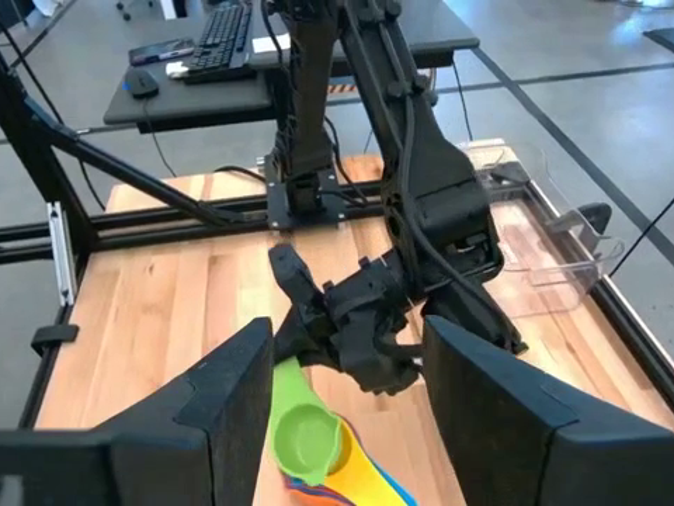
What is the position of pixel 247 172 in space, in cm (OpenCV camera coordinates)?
(-16.9, -15.3, 85.9)

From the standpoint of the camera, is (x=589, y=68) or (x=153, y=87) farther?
(x=589, y=68)

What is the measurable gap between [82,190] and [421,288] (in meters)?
0.677

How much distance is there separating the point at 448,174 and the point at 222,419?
0.318 metres

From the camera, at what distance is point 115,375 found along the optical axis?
1.849 feet

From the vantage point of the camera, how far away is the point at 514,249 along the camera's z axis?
70.1 cm

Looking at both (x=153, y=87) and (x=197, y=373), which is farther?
(x=153, y=87)

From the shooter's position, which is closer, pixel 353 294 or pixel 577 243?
pixel 353 294

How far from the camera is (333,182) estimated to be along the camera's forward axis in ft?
2.581

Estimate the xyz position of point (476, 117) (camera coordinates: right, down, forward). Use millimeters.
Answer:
(790, -770, 2646)

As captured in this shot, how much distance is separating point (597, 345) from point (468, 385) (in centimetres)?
58.9

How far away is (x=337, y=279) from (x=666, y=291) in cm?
159.3

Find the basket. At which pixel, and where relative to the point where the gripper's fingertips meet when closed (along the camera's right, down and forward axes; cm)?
[553, 241], offset (32.0, -3.7, 59.2)

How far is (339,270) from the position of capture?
0.683 metres

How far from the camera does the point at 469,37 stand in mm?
913

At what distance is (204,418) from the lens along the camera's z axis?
59 mm

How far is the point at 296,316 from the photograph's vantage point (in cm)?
41.2

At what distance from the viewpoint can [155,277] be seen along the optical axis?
0.680 m
